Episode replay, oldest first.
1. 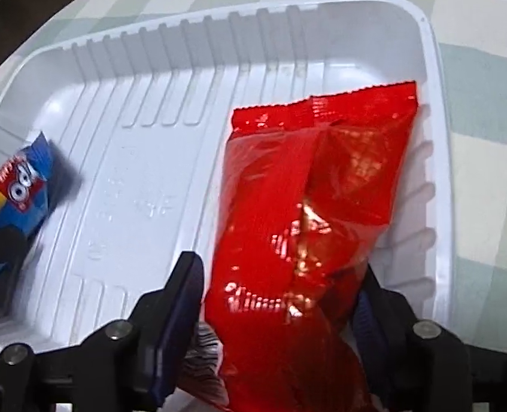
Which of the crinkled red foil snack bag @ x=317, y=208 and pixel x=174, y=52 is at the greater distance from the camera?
Pixel x=174, y=52
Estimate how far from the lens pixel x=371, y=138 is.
11.7 cm
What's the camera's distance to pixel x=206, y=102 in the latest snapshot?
19.2 cm
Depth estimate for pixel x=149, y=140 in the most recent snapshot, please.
19.5 cm
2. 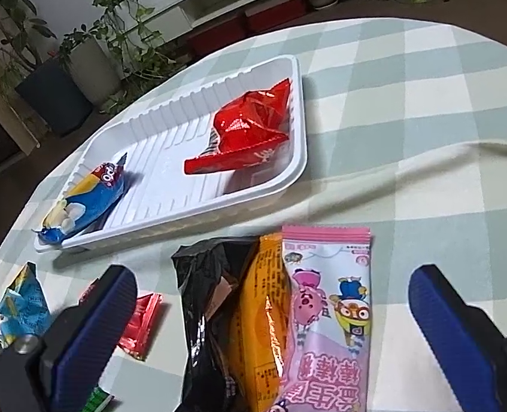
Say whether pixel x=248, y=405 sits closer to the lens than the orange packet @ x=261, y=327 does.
Yes
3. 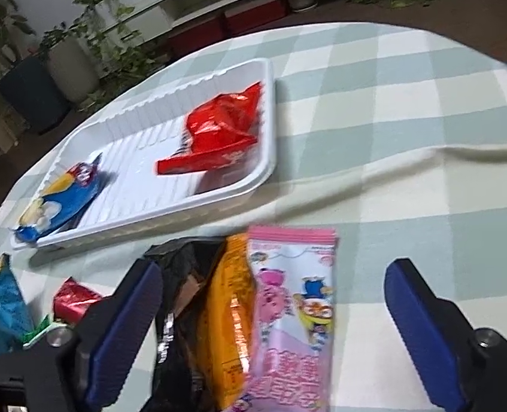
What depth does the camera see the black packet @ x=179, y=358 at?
16.3 cm
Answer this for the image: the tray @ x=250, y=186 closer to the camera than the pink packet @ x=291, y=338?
No
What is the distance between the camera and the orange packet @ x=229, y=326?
18.4 cm
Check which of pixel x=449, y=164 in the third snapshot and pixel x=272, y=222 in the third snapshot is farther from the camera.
Pixel x=272, y=222 in the third snapshot
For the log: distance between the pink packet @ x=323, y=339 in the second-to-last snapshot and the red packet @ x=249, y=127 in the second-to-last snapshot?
15.8 cm
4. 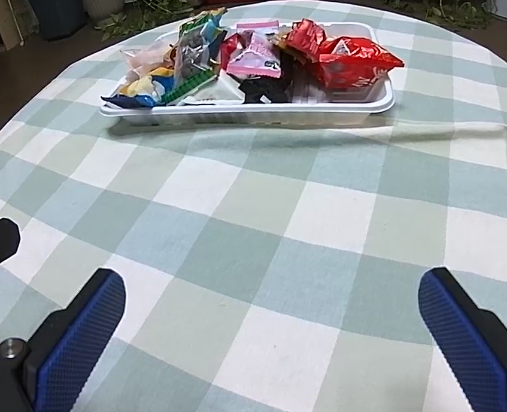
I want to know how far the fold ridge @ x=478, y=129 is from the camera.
27.0 cm
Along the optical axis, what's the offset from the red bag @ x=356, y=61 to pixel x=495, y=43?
108.2 cm
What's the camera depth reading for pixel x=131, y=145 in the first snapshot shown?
19.8 cm
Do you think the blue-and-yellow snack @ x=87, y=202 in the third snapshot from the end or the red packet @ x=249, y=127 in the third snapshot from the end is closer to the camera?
The red packet
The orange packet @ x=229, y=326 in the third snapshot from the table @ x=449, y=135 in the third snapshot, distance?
18.8 cm
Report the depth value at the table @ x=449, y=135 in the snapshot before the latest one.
22.5 cm
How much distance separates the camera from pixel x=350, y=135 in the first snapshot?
11.8 cm
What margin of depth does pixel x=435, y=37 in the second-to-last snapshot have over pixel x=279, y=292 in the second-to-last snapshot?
13.4 cm
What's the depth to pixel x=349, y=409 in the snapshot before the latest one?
14.5 cm
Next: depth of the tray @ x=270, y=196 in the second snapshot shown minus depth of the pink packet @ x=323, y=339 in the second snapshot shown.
9.1 cm
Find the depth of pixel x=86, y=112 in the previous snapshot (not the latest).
215.0 cm
